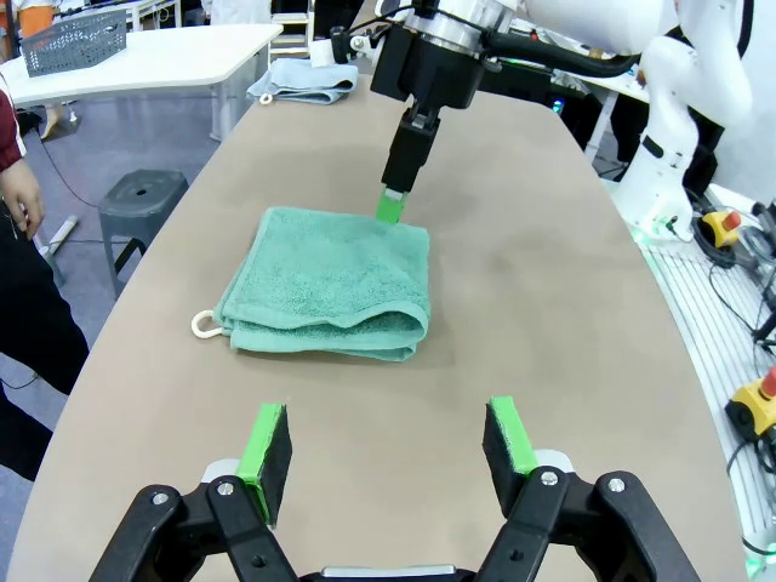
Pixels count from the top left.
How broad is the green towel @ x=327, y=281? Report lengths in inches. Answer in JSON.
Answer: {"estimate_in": 7.2}
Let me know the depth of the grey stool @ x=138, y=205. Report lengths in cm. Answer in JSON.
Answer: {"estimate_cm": 120.4}
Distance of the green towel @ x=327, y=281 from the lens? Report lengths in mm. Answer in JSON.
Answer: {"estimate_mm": 416}
